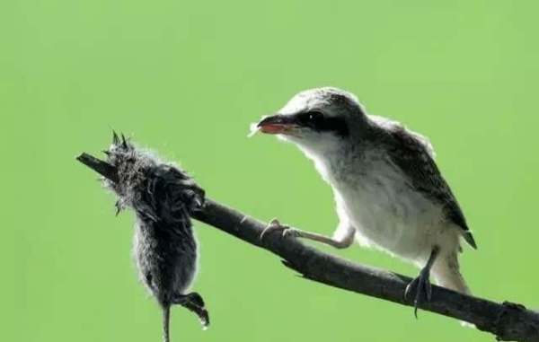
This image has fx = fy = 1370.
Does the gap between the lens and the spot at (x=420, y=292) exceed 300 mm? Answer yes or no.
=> yes
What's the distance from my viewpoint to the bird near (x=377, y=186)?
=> About 622 mm.
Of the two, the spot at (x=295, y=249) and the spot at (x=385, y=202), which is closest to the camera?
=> The spot at (x=295, y=249), I think.
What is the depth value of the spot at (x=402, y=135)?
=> Approximately 645 mm.
